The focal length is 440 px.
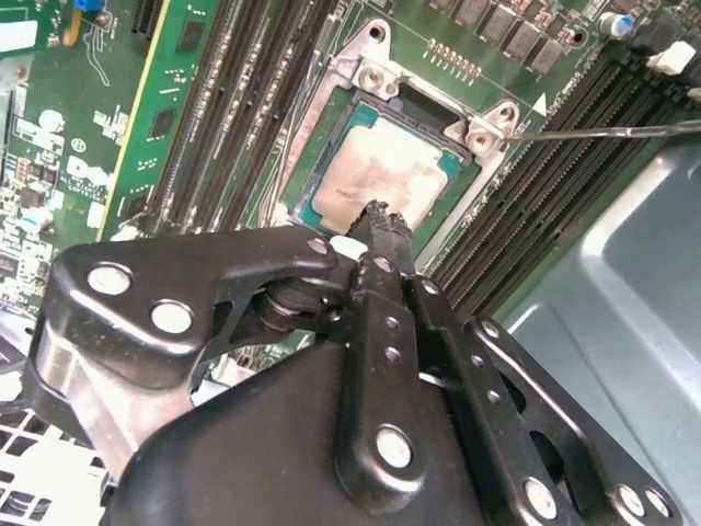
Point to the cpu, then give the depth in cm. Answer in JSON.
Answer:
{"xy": [385, 163], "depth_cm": 16.4}

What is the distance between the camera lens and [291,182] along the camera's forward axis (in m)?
0.174

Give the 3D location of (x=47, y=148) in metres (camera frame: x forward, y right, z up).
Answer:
(0.167, -0.117, 0.044)

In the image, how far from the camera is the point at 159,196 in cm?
17.3

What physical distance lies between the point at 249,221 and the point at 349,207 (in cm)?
4.4

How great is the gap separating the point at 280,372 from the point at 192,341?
15 mm

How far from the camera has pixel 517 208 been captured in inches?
7.05

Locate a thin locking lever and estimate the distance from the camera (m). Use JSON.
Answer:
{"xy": [612, 132], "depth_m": 0.119}

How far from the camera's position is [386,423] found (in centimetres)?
6.5

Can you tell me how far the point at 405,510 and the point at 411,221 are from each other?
12.8 centimetres

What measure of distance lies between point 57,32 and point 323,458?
14.6 centimetres

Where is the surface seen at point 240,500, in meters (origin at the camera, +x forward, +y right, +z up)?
(0.051, -0.013, -0.028)

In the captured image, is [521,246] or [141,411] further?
[521,246]

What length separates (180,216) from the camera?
179 millimetres

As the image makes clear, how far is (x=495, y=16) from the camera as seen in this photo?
0.138 m

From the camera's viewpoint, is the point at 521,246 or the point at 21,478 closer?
the point at 521,246

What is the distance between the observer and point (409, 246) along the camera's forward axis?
0.496 ft

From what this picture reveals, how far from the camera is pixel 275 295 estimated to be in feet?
0.348

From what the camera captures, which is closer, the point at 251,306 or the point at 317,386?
the point at 317,386

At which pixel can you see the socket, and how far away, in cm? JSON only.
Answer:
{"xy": [370, 76], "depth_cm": 14.9}
